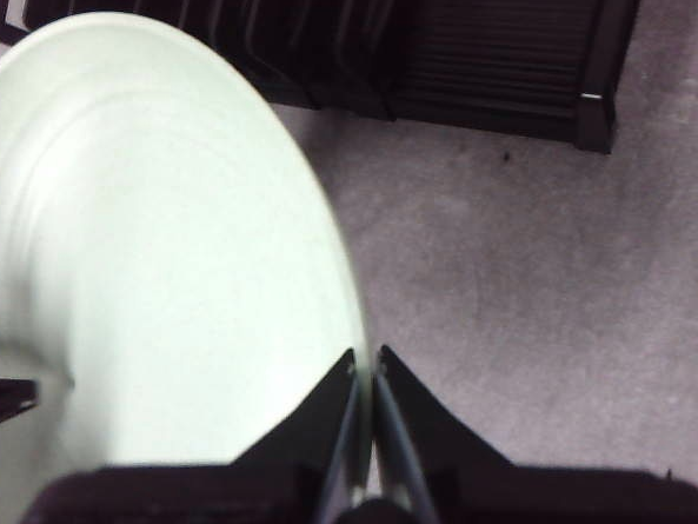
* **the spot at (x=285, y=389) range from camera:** 15.7 cm
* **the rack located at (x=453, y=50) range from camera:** 28.3 cm
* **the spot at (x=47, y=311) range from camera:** 21.0 cm
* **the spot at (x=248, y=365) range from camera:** 16.5 cm
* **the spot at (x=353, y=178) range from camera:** 31.6 cm
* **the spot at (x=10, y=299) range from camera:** 21.5 cm
